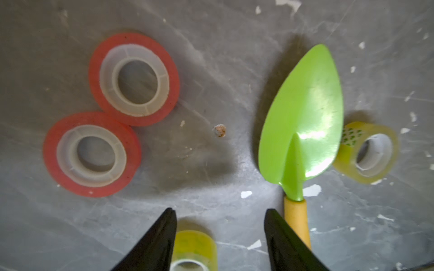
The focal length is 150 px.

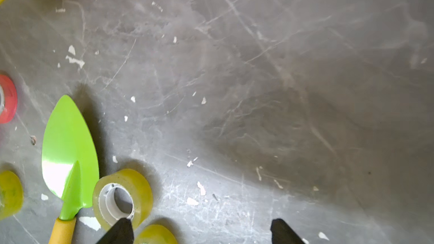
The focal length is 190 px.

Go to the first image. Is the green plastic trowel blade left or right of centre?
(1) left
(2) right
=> (2) right
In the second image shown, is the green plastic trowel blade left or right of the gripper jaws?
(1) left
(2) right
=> (1) left
